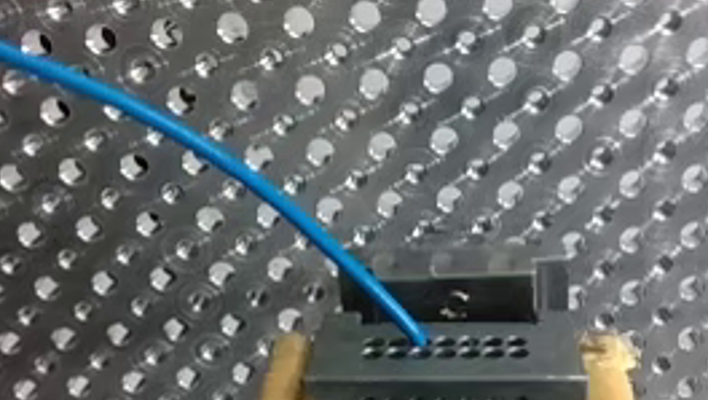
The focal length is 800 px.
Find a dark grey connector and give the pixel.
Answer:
[443,344]

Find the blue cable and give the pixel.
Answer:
[135, 103]

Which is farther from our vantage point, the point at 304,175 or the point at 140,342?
the point at 140,342

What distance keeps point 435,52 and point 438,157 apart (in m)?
0.033

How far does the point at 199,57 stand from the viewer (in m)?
0.255

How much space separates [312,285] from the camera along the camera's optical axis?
279 millimetres

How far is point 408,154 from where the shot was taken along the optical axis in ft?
0.849

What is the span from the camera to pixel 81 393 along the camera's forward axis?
0.304 m

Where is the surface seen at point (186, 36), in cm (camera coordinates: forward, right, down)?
(25.3, -5.0, -4.9)

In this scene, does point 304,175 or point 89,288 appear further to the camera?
point 89,288

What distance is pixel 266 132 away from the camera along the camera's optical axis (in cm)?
26.1

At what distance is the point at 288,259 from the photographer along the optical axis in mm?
276

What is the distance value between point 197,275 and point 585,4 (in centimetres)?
15.4

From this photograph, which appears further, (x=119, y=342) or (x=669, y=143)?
(x=119, y=342)

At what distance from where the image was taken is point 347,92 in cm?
25.4

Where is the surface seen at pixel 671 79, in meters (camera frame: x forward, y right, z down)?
(0.242, 0.097, -0.037)

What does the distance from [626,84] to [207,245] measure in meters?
0.146

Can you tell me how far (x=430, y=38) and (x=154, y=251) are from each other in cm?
11.6

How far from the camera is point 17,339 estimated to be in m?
0.300
